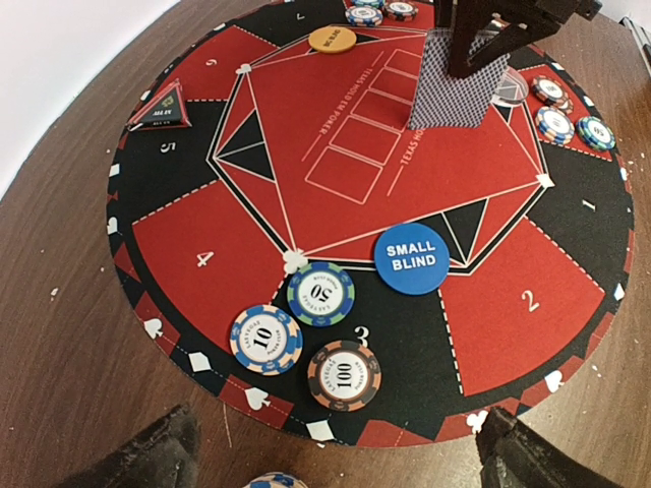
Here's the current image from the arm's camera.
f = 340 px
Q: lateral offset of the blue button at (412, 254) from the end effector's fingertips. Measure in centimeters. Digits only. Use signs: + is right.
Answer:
4.6
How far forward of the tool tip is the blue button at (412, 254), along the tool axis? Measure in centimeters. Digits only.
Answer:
13.1
